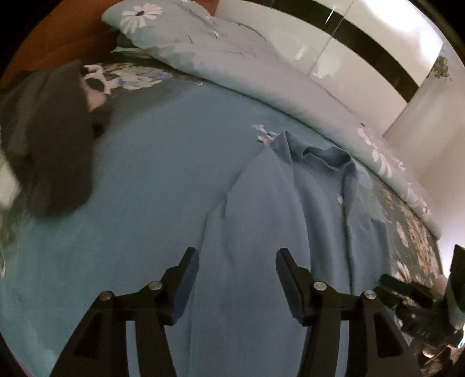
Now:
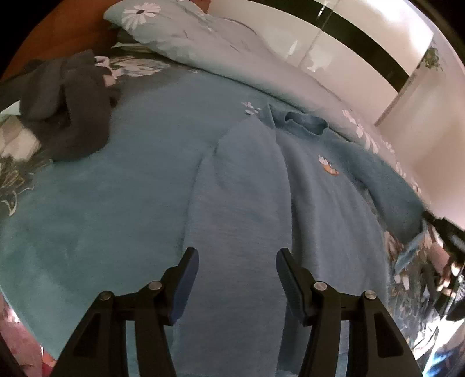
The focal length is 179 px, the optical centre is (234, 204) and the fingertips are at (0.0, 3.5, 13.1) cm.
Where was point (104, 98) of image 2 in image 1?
[84, 131]
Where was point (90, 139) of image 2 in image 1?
[68, 195]
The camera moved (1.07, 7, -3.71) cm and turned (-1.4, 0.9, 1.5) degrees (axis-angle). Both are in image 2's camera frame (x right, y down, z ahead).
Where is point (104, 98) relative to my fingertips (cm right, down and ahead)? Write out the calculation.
Match in image 1: (84, 131)
Lens distortion: too large to triangulate
Depth by eye ~ 17.0 cm
Right of the camera ~ -18.7 cm
Down from the camera ~ -15.1 cm
From the fingertips = (right, down, depth) - fingertips = (-18.7, -15.1, 17.0) - (0.0, 3.5, 13.1) = (-18.7, -18.6, 3.9) cm
If I closed now, would that point be between the fingertips? no
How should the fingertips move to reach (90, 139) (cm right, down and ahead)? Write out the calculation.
Match in image 1: (68, 195)
Lens distortion: too large to triangulate
Depth by eye ~ 15.1 cm
Right of the camera ~ -17.4 cm
Down from the camera ~ -7.8 cm
From the fingertips = (right, down, depth) - fingertips = (-17.4, -7.8, 15.1) - (0.0, 3.5, 13.1) = (-17.4, -11.3, 2.0) cm
If I closed now, would that point be between the fingertips? no
